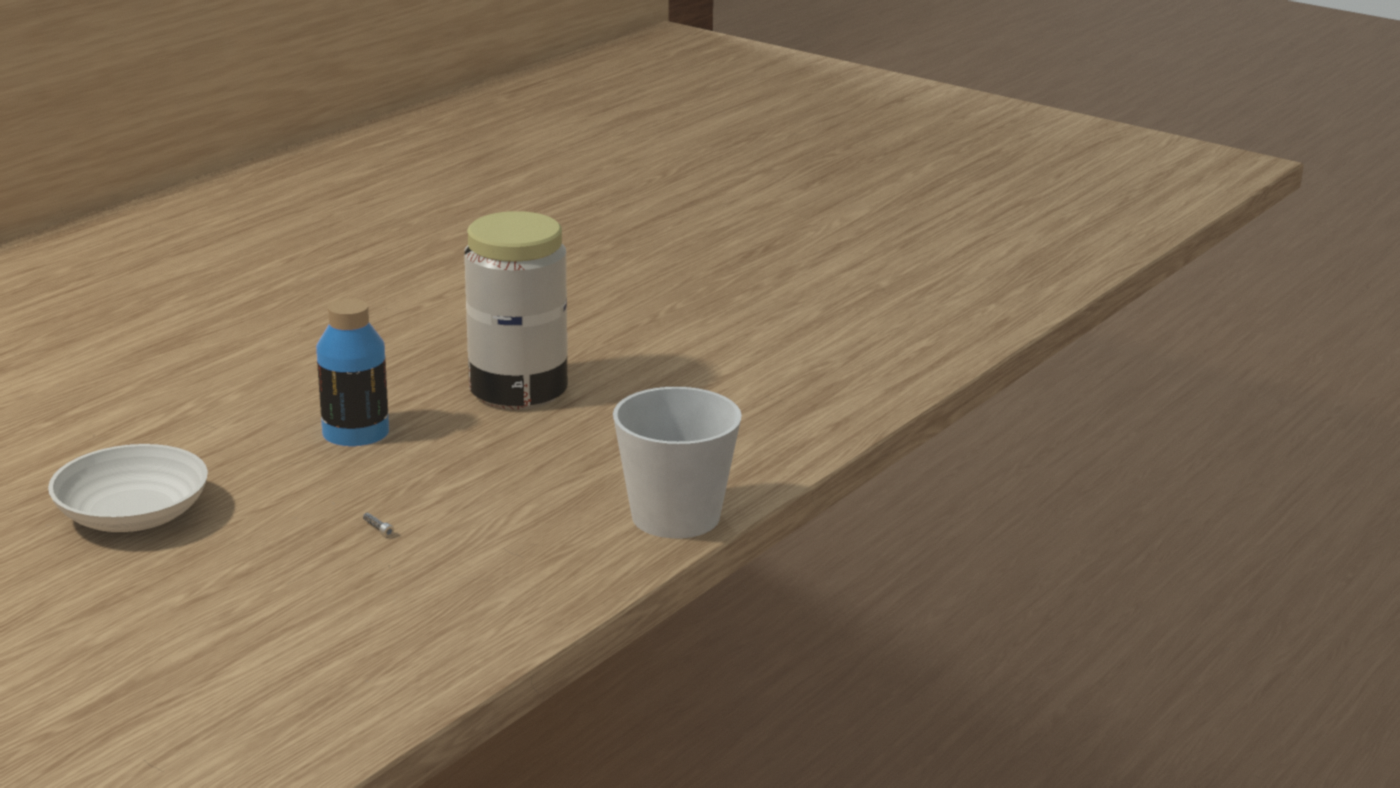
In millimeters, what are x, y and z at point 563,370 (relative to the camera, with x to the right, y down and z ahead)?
(-109, -19, 1646)

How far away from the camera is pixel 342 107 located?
2.252m

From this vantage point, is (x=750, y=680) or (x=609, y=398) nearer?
(x=609, y=398)

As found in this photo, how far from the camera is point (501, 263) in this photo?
62.29 inches

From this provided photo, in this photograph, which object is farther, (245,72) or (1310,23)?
(1310,23)

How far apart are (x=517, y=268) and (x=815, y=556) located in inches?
54.53

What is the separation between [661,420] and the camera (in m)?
1.493

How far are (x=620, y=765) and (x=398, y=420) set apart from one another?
0.936 m

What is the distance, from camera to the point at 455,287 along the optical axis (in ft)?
6.105

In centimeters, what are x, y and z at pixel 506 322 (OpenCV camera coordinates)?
(-15.0, -5.5, 159.9)

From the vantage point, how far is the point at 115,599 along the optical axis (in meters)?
1.371

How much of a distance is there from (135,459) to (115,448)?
0.016m

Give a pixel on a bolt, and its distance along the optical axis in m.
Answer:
(379, 525), 1.454 m

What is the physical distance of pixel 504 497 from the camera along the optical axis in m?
1.507

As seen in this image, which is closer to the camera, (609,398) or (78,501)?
(78,501)

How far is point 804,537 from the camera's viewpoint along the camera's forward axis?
2.941 meters

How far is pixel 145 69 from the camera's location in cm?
202.1

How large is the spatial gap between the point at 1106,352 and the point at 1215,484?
48.2 centimetres

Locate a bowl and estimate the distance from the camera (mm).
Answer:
(128, 486), 1501 mm
